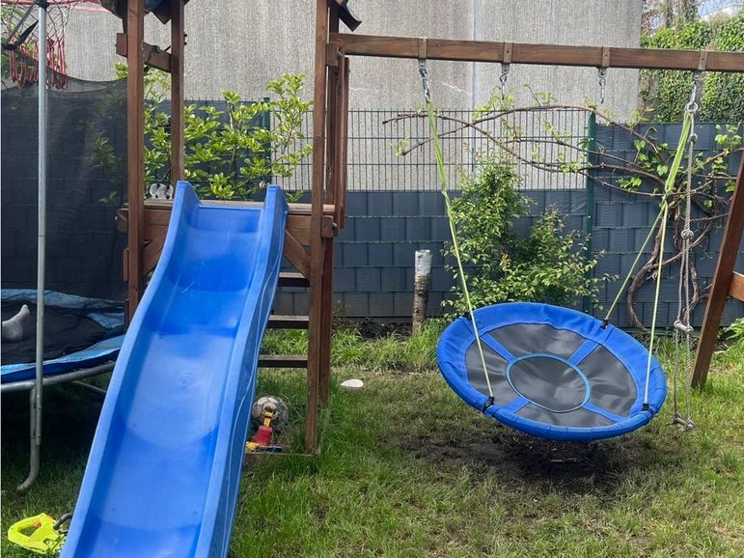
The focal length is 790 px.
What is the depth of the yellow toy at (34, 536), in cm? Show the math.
Opposite edges: (6, 535), (66, 533)
Real span ≈ 21.1 cm
Apparent span = √((66 − 6)² + (535 − 533)²) = 60 px
Depth = focal length × real span / apparent span = 790 × 21.1 / 60 = 277.8 cm
